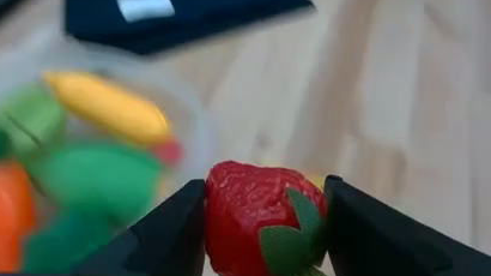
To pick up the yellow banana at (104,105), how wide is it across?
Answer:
Roughly 3.2 cm.
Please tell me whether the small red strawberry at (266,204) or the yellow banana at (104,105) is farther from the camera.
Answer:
The yellow banana.
